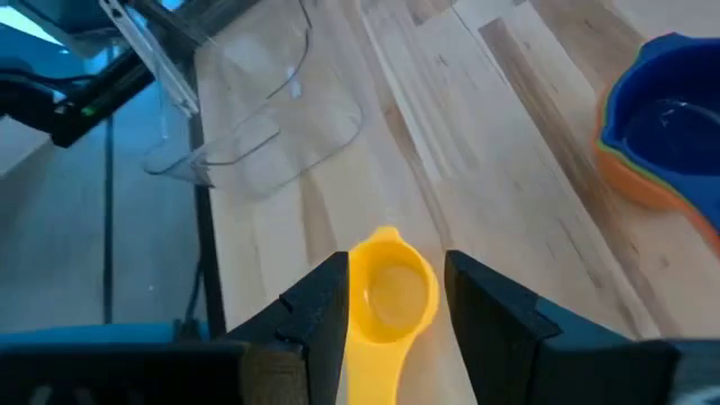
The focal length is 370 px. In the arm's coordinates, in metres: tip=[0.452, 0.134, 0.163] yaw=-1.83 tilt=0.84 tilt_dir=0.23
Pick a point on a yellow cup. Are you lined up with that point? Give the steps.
Yellow cup: at (387, 295)
Going straight down, the gripper lands at: (497, 308)
Error right in the picture ≈ -0.077 m
Error up in the picture ≈ 0.012 m
Picture right, in the arm's axes = (cos(yaw), sin(yaw)) = (cos(-1.83), sin(-1.83)) = (-0.256, -0.967)
Picture up, in the arm's axes = (-sin(yaw), cos(yaw)) = (0.967, -0.256)
Move = error right * picture right + error up * picture up = -0.077 * (-0.256, -0.967) + 0.012 * (0.967, -0.256) = (0.031, 0.071) m
New position = tip + move = (0.452, 0.134) + (0.031, 0.071) = (0.483, 0.205) m
Distance to move = sqrt(0.031^2 + 0.071^2) = 0.077 m
Lined up (within 0.02 m)? 0.077 >= 0.02, so no
